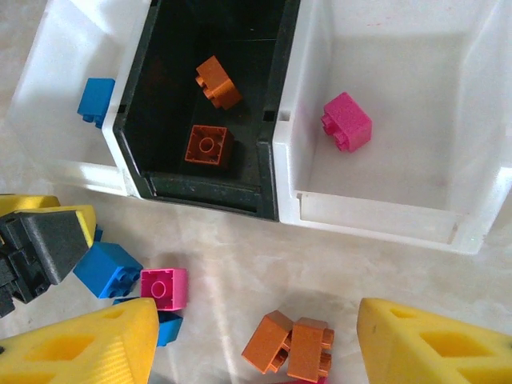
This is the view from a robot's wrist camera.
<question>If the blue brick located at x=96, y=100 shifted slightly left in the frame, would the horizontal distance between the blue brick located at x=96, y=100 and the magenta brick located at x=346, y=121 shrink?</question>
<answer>no</answer>
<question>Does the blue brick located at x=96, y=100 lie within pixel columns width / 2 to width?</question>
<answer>no</answer>
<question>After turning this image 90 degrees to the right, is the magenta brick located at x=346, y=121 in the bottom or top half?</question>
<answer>bottom</answer>
